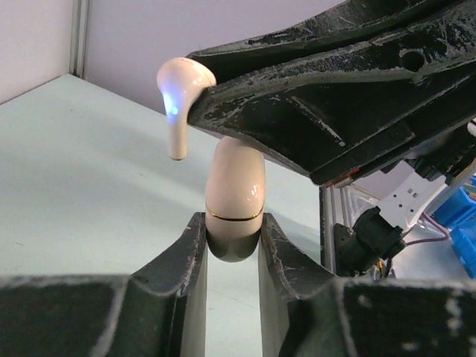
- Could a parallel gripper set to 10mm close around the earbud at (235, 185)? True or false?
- false
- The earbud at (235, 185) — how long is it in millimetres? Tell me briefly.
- around 47mm
